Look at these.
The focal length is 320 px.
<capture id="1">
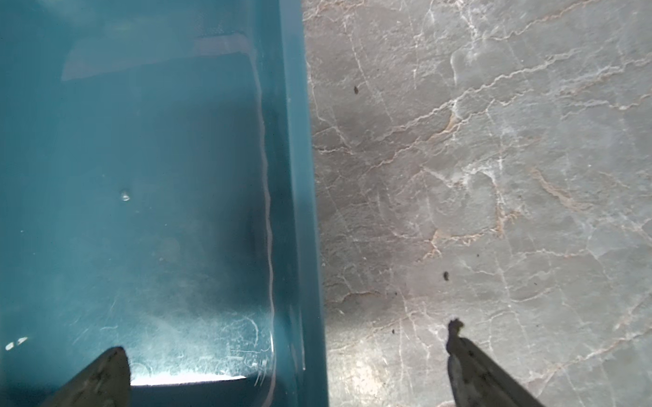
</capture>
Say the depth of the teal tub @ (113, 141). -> Roughly 5.3 in.
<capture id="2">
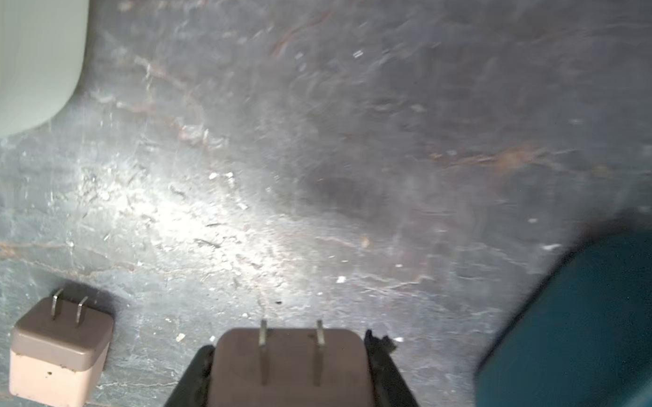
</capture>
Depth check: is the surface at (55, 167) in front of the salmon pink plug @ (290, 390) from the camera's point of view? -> No.
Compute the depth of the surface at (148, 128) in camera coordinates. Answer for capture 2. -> Roughly 5.6 in.
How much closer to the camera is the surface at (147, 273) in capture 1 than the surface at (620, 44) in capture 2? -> 0.9 in.
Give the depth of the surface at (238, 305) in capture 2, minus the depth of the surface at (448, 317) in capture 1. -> 1.0 in.
